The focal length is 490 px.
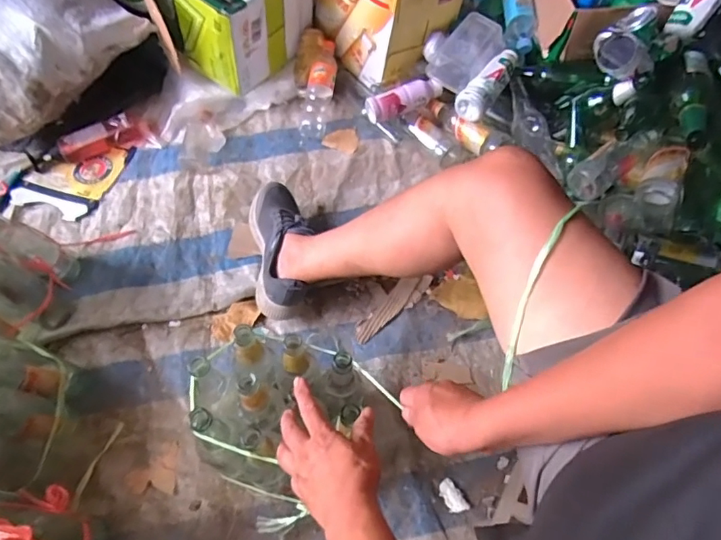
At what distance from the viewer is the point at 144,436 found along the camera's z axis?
82.8 centimetres

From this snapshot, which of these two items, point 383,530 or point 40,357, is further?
point 40,357

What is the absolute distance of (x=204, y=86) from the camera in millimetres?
1161

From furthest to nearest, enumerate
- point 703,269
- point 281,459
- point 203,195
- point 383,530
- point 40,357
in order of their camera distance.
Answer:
point 203,195 > point 703,269 > point 40,357 > point 281,459 > point 383,530

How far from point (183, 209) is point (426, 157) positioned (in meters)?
0.55

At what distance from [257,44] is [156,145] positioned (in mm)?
327

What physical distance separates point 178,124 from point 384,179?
50.2cm

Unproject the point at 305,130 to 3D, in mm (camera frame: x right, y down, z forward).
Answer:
(-126, -319, 1116)

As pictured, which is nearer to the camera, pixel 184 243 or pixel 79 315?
pixel 79 315

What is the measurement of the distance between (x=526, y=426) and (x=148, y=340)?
72.4cm

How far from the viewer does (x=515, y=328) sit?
0.52m

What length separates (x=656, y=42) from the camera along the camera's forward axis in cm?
85.7

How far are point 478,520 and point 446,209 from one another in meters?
0.50

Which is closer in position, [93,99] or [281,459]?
[281,459]

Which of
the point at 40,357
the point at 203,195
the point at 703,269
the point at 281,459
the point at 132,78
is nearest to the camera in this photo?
the point at 281,459

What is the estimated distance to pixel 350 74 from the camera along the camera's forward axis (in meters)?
1.17

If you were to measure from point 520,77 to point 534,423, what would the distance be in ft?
2.65

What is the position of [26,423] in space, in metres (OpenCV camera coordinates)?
(-0.510, 0.234, 0.748)

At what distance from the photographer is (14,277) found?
0.83m

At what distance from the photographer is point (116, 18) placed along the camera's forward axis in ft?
3.49

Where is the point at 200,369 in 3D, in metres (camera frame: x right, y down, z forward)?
(-0.206, 0.128, 0.632)

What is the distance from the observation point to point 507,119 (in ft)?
3.50

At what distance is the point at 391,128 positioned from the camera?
1108 millimetres
